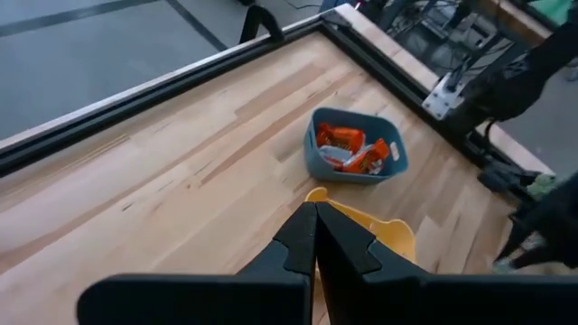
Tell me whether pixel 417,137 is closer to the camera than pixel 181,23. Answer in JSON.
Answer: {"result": true}
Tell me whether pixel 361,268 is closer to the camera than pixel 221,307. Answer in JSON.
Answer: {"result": false}
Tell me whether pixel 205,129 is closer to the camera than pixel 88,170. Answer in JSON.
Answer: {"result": false}
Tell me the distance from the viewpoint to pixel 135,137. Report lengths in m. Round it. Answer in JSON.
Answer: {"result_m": 0.39}
